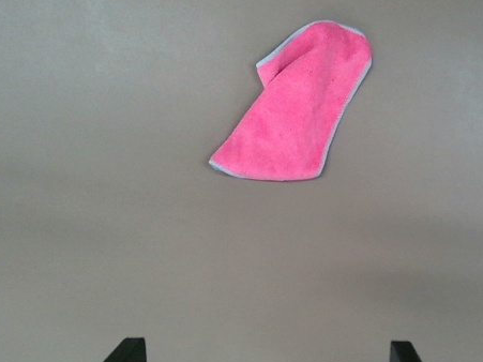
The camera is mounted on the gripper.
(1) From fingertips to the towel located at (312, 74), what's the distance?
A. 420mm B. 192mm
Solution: A.
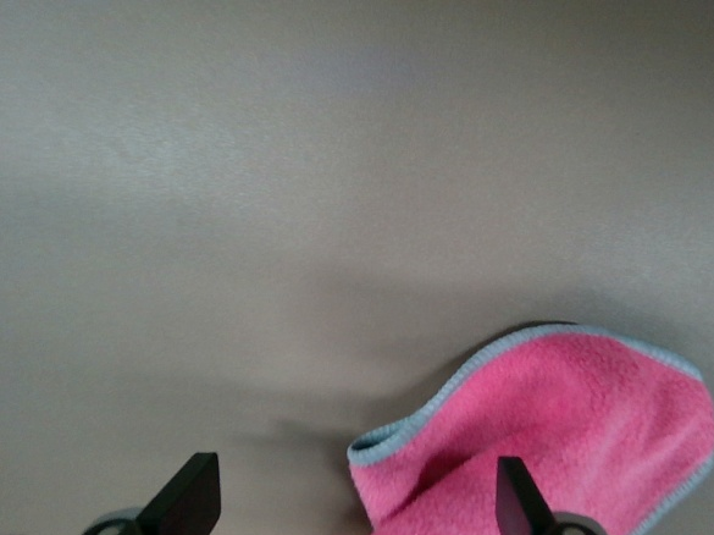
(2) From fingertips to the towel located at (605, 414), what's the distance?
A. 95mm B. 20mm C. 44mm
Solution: A.
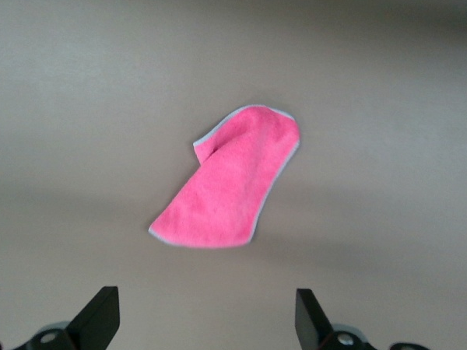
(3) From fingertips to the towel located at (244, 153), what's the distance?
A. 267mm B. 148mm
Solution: A.
